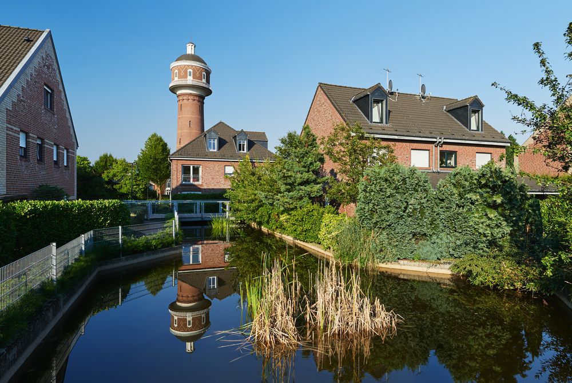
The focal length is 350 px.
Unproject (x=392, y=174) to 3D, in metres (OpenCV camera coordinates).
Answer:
(3.74, -0.60, 12.18)

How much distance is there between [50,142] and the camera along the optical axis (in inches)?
628

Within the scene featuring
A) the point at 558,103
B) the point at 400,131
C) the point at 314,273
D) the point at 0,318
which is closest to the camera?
the point at 0,318

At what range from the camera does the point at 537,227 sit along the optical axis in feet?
34.0

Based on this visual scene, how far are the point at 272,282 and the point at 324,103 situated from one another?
17.1 metres

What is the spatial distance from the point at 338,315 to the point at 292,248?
940 centimetres

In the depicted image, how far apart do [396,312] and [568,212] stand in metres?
3.97

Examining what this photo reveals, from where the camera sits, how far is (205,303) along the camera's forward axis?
8930 millimetres

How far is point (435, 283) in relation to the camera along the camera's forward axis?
1045cm

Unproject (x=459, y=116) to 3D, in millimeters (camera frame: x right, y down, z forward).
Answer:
(11230, -4863, 22422)

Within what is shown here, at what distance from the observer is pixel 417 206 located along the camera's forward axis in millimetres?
11984

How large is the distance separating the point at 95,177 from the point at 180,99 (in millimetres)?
16395

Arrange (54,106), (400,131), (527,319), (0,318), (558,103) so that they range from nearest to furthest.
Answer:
(0,318), (558,103), (527,319), (54,106), (400,131)

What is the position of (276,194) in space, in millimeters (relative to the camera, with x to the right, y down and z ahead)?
(-518, 157, 18953)

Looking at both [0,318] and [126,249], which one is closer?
[0,318]

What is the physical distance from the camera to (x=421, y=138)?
19625 millimetres

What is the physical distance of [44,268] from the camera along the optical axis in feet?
24.6

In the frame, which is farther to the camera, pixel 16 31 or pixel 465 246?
pixel 16 31

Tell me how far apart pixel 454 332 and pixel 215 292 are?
6164 mm

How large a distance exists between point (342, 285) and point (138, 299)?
5.77m

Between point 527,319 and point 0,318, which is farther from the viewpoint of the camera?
point 527,319

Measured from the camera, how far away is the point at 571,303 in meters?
8.21

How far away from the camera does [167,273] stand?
11930 millimetres
